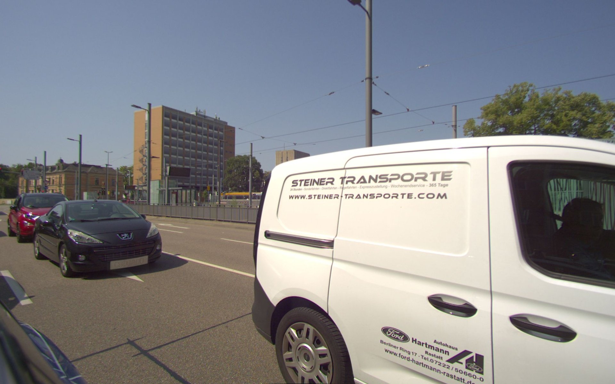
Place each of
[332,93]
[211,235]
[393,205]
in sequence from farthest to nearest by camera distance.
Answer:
[211,235] → [332,93] → [393,205]

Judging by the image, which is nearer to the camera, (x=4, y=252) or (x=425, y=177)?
(x=425, y=177)

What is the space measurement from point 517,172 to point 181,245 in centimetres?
970

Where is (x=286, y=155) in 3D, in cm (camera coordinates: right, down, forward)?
(-14, -28, 260)

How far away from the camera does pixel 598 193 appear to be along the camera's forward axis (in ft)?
4.56

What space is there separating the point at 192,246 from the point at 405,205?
8.98 metres

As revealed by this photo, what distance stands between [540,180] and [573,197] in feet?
0.55

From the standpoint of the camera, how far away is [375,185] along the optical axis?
1970 mm

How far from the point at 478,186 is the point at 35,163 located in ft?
251

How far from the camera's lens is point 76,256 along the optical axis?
18.4 feet

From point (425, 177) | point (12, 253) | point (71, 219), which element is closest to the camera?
point (425, 177)

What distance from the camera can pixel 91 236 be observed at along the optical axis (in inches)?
231

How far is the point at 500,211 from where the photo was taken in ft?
4.82

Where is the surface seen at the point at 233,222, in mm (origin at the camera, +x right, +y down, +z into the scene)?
(-3919, 1735, 18017)

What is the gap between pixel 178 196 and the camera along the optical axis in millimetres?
44017

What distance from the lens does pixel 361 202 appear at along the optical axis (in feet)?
6.43

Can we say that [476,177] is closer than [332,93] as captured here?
Yes

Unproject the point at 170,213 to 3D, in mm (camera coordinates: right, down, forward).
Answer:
(-9250, 1509, 22293)

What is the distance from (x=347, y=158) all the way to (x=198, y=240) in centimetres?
1001

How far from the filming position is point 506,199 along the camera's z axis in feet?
4.89

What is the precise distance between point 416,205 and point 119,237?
231 inches

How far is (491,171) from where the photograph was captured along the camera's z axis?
5.21 ft

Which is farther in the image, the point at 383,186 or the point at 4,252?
the point at 4,252
